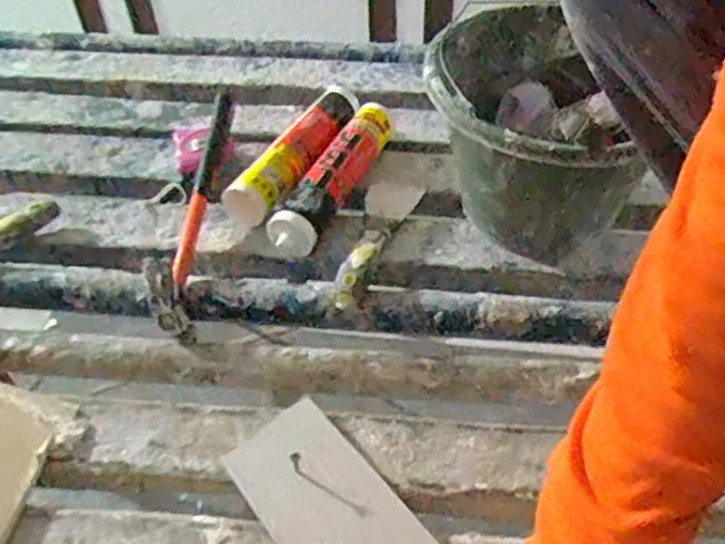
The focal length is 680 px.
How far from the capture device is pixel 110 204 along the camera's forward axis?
761 mm

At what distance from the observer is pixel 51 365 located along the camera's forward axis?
2.089ft

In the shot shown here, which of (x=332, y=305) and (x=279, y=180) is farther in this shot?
(x=279, y=180)

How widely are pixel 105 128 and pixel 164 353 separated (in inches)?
14.84

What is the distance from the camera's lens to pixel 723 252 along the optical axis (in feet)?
0.911

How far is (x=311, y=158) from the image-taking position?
0.764 m

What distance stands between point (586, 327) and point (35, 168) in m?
0.656

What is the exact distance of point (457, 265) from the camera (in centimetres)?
68.5

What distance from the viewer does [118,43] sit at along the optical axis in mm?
1006

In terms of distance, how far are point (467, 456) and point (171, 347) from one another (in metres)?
0.287

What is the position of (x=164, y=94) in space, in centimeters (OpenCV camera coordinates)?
(-26.8, -24.1, 92.4)

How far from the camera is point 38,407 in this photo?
594 millimetres

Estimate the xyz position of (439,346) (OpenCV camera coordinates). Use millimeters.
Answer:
(70, 67, 622)

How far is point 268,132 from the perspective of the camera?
840 mm

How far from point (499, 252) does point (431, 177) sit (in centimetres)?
13.7

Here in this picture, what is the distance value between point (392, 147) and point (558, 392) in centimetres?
34.2

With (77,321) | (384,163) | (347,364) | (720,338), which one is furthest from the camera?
(384,163)

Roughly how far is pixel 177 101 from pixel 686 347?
2.559 ft

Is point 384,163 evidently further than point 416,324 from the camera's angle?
Yes

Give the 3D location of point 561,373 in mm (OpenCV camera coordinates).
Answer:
(174, 88, 593)

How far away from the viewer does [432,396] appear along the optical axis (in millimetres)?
592

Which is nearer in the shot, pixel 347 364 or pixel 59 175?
pixel 347 364

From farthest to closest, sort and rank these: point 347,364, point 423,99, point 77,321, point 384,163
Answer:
1. point 423,99
2. point 384,163
3. point 77,321
4. point 347,364
